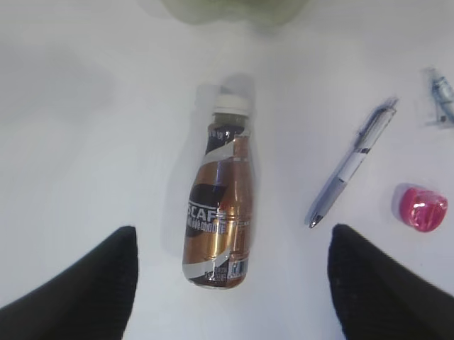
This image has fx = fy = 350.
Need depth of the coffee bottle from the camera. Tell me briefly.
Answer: About 0.282 metres.
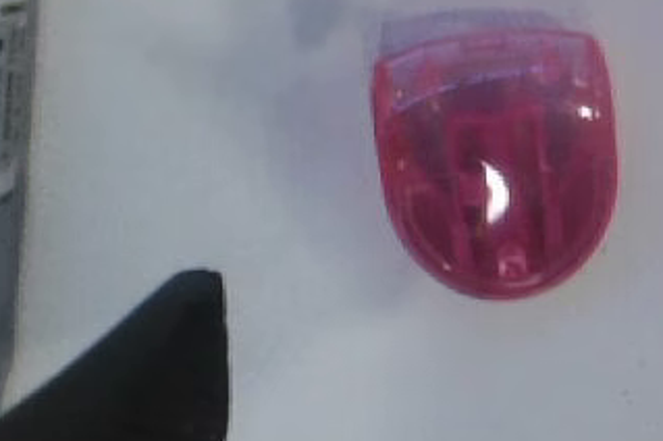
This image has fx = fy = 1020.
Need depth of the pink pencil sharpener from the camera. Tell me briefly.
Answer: About 0.153 metres.
